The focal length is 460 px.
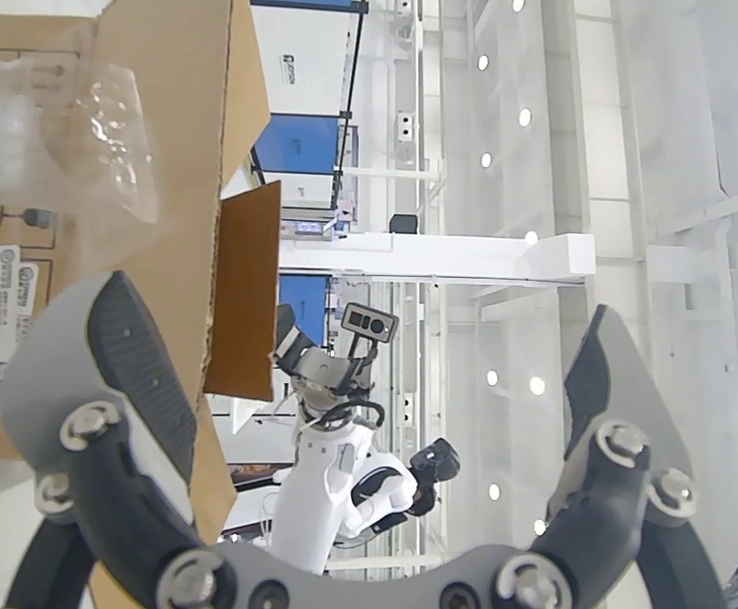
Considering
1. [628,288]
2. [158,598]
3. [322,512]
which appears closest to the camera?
[158,598]

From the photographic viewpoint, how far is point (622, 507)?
7.0cm

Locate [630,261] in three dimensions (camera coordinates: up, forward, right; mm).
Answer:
(493, 5149, 2984)

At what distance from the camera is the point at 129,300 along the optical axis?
3.97 inches

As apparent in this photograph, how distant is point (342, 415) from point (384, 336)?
0.368 ft

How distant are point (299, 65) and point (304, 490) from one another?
3.528 m

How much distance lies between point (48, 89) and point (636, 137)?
6.013 meters

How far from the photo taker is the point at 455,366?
682.1 centimetres

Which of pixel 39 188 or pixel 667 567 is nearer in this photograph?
pixel 667 567

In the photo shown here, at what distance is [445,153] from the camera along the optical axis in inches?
264.48

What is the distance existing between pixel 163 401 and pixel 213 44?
14.5cm

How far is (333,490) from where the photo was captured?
1.997 feet

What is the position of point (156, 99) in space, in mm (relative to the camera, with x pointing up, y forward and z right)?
(89, 190, -92)

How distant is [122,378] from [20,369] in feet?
0.059

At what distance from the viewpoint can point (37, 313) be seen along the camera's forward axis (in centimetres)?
21.8

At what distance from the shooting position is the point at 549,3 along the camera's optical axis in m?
5.342

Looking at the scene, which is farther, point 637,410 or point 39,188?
point 39,188

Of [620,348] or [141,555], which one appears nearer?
[141,555]

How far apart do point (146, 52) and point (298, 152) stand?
15.898ft

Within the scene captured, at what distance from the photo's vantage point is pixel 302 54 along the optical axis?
3.276m

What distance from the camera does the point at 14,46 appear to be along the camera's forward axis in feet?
0.741

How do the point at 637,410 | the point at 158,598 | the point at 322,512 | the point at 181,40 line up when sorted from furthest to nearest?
the point at 322,512, the point at 181,40, the point at 637,410, the point at 158,598

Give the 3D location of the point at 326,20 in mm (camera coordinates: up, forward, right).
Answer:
(1920, 2939, -285)
